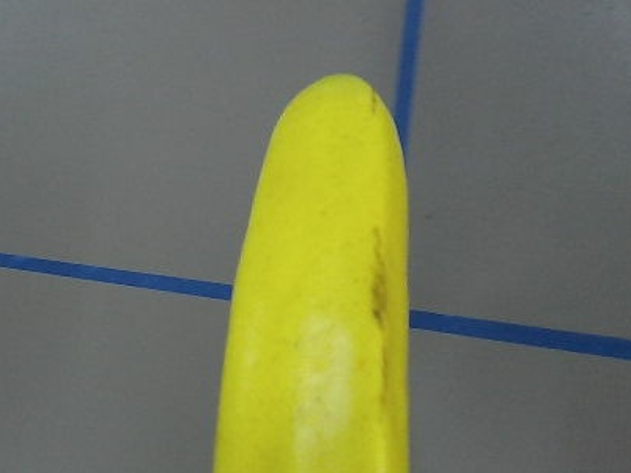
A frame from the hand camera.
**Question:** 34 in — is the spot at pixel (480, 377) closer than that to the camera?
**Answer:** Yes.

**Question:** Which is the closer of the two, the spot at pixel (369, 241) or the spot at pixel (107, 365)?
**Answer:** The spot at pixel (369, 241).

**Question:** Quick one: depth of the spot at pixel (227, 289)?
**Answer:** 18 in.

